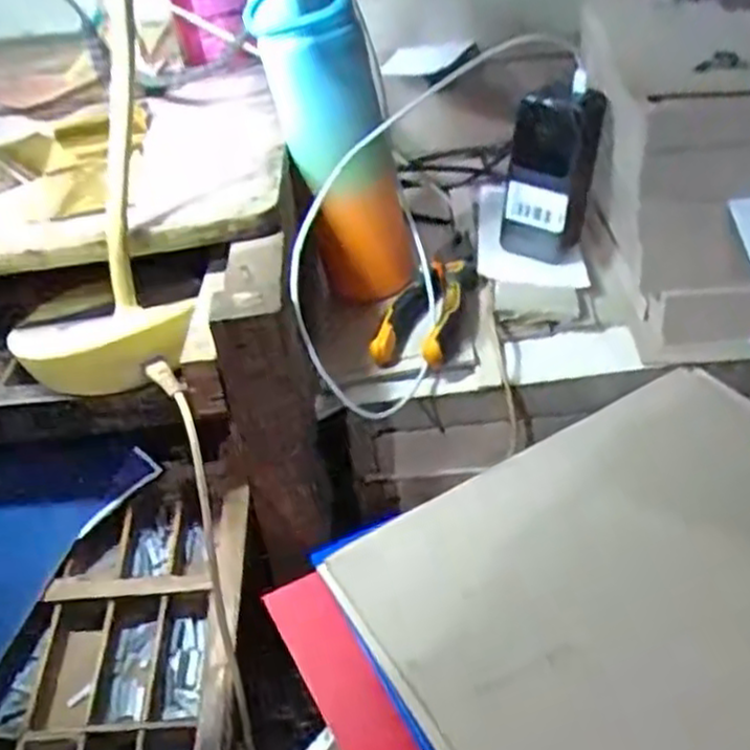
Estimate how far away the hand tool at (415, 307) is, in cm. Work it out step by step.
Edge pixels: (472, 263), (378, 365)
Physical span parallel to the image plane ~ 10.5 cm
Span in the image = sqrt((472 - 378)**2 + (365 - 263)**2) = 139 px
Focal length ~ 800 px
Depth = focal length * physical span / span in the image = 800 * 10.5 / 139 = 60.4 cm
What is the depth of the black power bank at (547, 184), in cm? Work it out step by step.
Edge pixels: (567, 86), (533, 259)
Physical span parallel to the image plane ~ 13.7 cm
Span in the image = sqrt((567 - 533)**2 + (259 - 86)**2) = 176 px
Depth = focal length * physical span / span in the image = 800 * 13.7 / 176 = 62.3 cm
